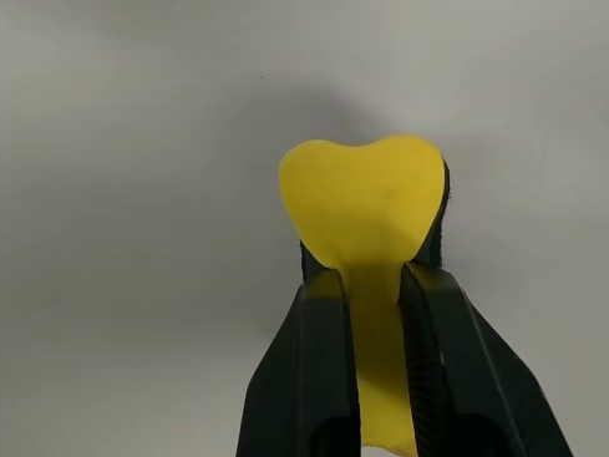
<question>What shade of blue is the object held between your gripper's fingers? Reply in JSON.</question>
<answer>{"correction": "The held object is not blue", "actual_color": "yellow"}</answer>
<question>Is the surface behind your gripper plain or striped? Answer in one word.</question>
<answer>Plain</answer>
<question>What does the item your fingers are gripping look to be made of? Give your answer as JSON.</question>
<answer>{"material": "possibly foam or rubber"}</answer>
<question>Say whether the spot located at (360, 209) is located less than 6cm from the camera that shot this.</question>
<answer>No</answer>
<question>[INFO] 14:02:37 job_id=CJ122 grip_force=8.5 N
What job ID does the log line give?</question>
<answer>The job ID is CJ122</answer>
